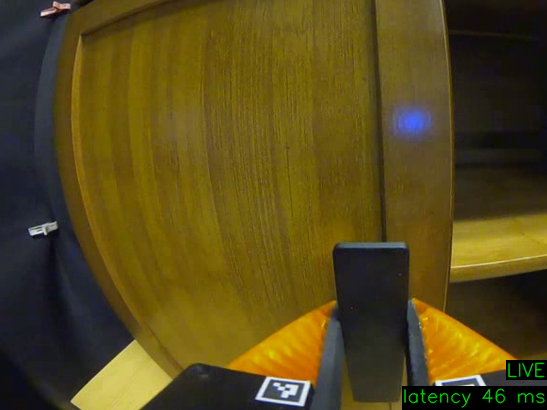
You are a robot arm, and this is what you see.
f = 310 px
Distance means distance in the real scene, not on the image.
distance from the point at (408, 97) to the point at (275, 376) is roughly 5.6 in
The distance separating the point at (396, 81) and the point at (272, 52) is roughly 2.6 in.
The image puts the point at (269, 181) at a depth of 6.3 in.
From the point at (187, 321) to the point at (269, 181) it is 6.3 in.
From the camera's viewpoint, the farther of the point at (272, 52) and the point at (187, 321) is the point at (187, 321).
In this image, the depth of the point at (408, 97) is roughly 4.7 in.
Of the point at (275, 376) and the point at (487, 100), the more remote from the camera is the point at (487, 100).
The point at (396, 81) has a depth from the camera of 4.7 in.
